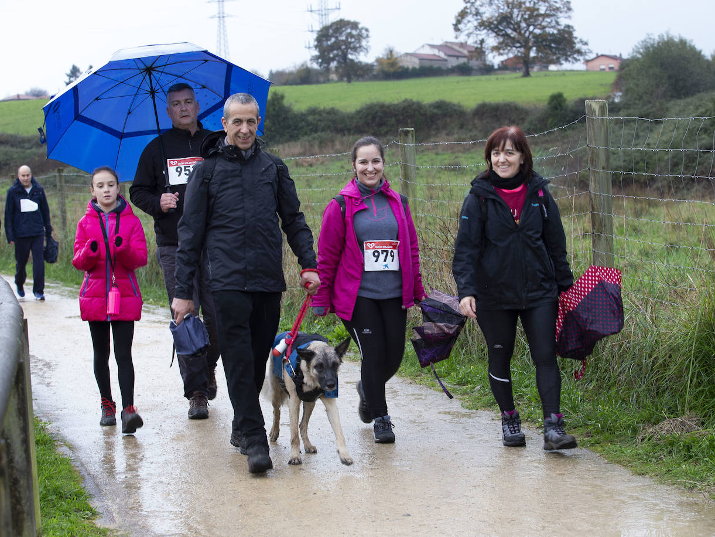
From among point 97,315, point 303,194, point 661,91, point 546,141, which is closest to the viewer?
point 97,315

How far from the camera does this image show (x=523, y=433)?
5164mm

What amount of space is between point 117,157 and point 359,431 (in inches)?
117

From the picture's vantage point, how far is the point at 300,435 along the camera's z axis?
517cm

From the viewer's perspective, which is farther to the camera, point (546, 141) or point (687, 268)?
point (546, 141)

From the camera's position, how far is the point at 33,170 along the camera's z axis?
3654 cm

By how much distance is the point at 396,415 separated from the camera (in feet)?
19.0

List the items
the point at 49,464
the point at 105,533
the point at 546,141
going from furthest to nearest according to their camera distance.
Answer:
the point at 546,141
the point at 49,464
the point at 105,533

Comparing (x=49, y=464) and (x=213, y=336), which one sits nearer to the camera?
(x=49, y=464)

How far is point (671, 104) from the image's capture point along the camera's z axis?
38650 mm

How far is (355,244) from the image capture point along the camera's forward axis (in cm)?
517

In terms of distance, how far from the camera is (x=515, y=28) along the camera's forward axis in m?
78.9

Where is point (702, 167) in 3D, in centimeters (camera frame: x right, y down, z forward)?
(474, -139, 1119)

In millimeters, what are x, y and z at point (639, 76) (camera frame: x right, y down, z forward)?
(16867, -11484, 48840)

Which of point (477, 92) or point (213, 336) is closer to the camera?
point (213, 336)

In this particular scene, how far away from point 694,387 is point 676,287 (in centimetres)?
75

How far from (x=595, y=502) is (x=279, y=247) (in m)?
2.18

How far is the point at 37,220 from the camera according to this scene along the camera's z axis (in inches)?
484

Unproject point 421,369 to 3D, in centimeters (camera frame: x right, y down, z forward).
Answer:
(55, 87, 704)

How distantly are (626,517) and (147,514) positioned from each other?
229cm

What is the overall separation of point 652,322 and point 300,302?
4849 mm

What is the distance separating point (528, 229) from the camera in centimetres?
484

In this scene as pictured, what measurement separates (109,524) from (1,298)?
1.41 meters
